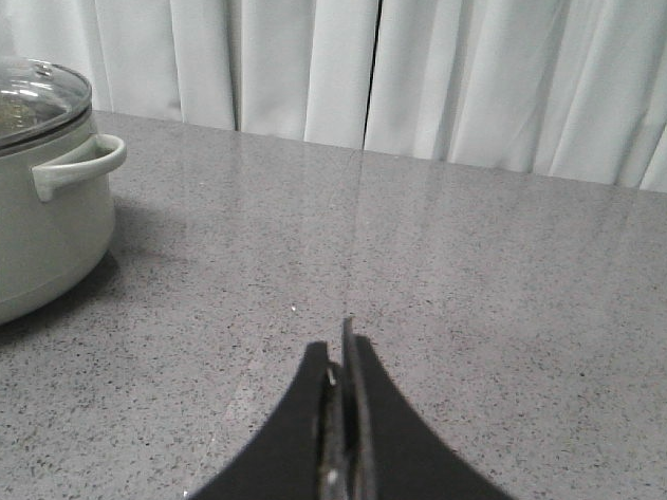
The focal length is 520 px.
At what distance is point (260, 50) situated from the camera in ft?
2.391

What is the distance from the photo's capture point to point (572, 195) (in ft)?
2.258

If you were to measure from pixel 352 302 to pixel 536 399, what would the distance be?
15.7 cm

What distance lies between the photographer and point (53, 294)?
38.2 centimetres

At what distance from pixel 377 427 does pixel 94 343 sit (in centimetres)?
34.8

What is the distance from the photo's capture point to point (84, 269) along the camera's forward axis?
404 mm

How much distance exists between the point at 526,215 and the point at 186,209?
39.5cm

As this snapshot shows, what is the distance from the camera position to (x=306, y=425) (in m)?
0.080

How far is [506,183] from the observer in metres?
0.706

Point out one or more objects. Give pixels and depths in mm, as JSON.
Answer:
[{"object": "pot", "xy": [37, 228], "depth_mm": 349}]

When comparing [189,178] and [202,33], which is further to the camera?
[202,33]

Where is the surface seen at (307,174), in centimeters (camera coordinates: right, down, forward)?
(-3.4, -9.8, 67.3)

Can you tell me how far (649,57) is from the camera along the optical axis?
25.10 inches

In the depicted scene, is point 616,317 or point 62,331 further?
point 616,317

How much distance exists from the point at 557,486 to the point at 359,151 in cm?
54.3

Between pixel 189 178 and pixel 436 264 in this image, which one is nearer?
pixel 436 264

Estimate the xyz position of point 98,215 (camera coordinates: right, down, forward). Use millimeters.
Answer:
(-182, -27, 404)

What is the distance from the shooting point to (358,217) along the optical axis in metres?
0.582
